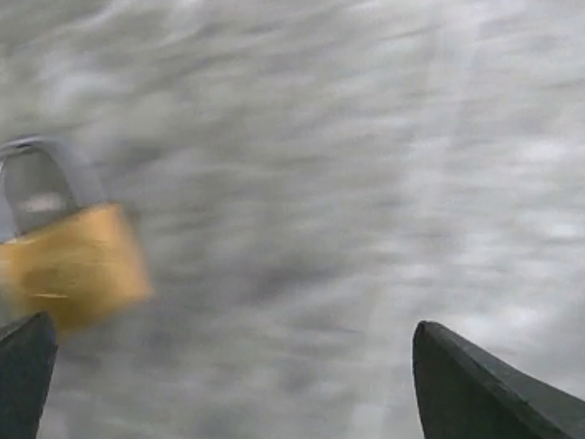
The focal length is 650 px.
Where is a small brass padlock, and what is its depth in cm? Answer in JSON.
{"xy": [74, 268], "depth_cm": 19.0}
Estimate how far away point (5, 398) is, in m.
0.122
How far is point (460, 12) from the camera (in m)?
0.260
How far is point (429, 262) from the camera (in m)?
0.268
